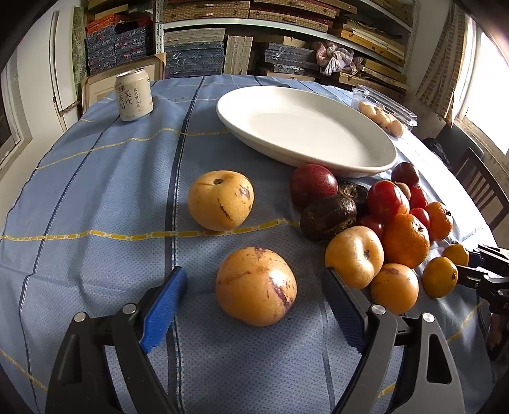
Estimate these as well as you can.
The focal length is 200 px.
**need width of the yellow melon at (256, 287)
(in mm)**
Around 43 mm

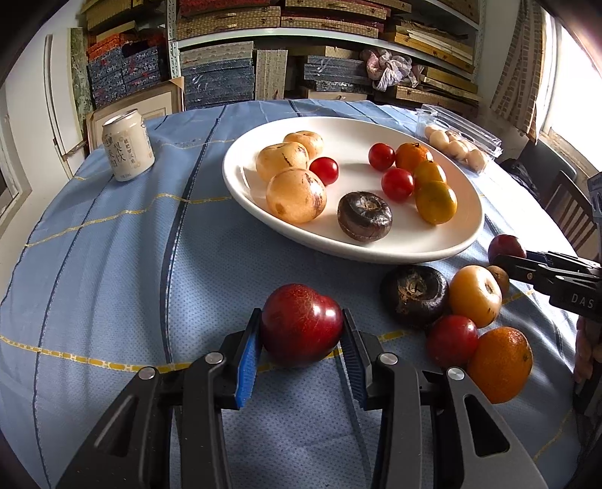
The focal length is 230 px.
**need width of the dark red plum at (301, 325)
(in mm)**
Around 38 mm

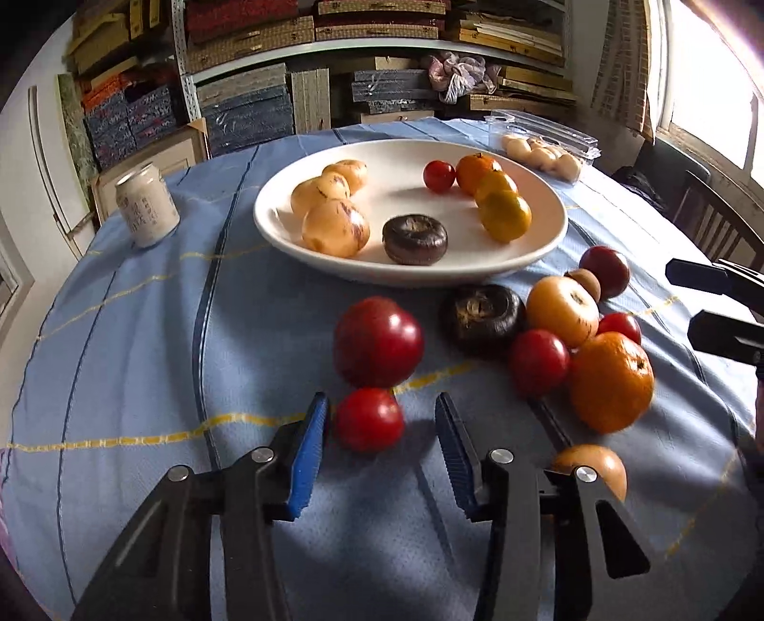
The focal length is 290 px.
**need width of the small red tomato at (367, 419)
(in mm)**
Around 26 mm

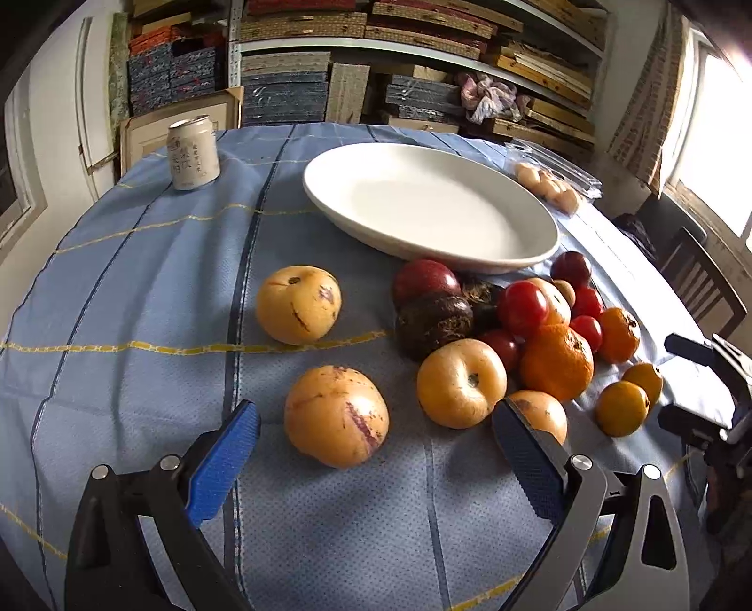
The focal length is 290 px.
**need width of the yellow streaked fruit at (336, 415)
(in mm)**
Around 43 mm

